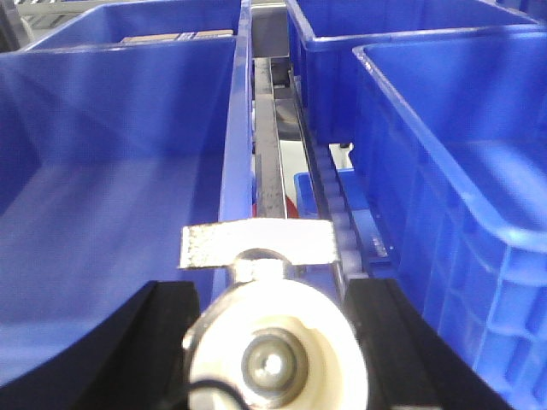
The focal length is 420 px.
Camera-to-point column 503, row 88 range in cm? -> 60.1 cm
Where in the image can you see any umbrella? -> not in frame
